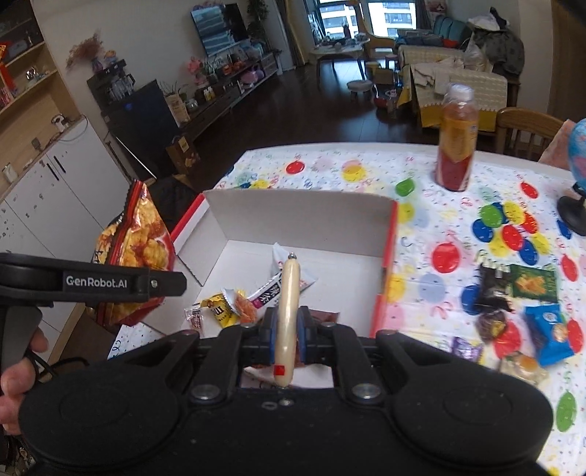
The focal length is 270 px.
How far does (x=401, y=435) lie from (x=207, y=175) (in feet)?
7.503

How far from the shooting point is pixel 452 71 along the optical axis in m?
1.269

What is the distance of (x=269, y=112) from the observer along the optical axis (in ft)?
9.019

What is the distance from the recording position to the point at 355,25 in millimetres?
3279

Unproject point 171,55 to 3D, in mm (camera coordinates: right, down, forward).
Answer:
(-1264, -2109, 2218)

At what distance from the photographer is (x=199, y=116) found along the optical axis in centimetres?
240.4

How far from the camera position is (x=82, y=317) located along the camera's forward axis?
152.1 cm

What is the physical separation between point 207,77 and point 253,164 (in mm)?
2896

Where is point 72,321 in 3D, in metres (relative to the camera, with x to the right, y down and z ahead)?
(-1.545, 0.516, 1.454)

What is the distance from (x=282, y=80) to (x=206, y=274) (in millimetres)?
4088

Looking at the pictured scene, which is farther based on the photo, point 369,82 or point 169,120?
point 369,82

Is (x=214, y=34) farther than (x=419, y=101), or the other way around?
(x=214, y=34)

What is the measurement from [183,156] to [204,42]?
1.852 metres

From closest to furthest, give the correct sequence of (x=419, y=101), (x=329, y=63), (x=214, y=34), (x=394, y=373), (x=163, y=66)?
(x=394, y=373) → (x=419, y=101) → (x=163, y=66) → (x=214, y=34) → (x=329, y=63)

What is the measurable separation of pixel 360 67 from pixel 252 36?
1903 mm

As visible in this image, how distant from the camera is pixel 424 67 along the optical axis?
1327 millimetres

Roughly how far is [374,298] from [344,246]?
0.285 feet

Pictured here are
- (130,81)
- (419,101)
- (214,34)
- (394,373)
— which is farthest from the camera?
(214,34)

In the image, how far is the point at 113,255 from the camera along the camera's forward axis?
0.159 m

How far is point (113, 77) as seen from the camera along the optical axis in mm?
1614

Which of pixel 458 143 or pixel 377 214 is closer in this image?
pixel 377 214

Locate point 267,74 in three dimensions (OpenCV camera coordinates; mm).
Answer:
(-302, -2631, 3494)

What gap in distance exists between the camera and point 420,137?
1.756 meters
